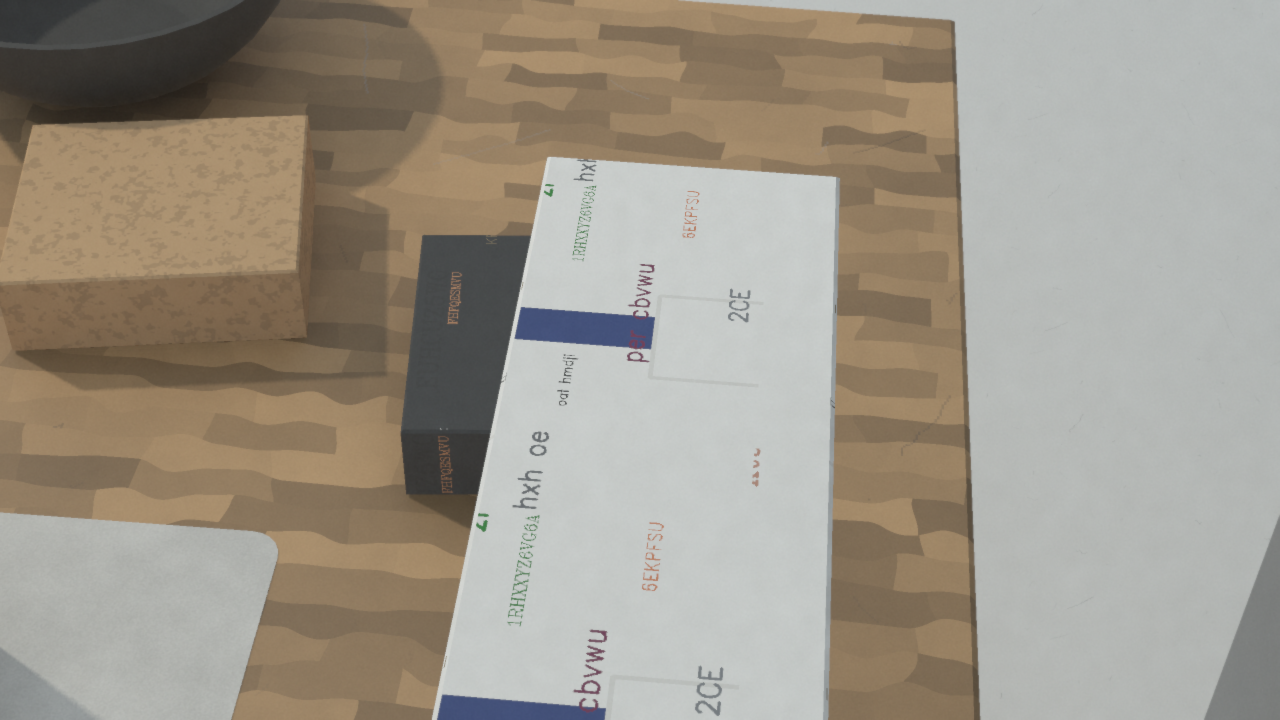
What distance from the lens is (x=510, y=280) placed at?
59.8cm

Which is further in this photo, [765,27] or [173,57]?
[765,27]

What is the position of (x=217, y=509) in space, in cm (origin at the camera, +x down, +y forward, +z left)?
(4.4, 56.2, 12.4)

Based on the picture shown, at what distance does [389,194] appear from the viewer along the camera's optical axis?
67.2cm

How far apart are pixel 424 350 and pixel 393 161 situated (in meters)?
0.133

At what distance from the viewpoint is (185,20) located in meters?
0.742

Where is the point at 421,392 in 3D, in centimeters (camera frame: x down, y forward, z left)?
(1.0, 56.1, 6.4)

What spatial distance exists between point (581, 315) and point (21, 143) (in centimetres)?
41.6

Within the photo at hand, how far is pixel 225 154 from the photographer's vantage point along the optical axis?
2.098ft

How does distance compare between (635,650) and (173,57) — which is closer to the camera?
(635,650)

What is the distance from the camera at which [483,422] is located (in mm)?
552

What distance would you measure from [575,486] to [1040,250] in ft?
5.471

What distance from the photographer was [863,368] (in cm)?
61.2

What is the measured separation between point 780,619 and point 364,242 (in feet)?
1.277

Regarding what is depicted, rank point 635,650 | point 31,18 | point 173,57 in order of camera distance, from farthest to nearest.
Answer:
point 31,18 > point 173,57 > point 635,650

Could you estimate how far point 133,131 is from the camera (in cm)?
64.8

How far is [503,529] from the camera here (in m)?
0.302

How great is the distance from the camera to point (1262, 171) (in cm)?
202.2

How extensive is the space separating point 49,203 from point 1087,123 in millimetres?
1622

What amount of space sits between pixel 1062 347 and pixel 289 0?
1.192 meters

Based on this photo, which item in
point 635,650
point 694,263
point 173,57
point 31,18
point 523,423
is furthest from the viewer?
point 31,18

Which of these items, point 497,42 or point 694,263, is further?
point 497,42

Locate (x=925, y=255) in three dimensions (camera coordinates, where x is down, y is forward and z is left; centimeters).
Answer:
(-3.6, 65.4, -9.7)
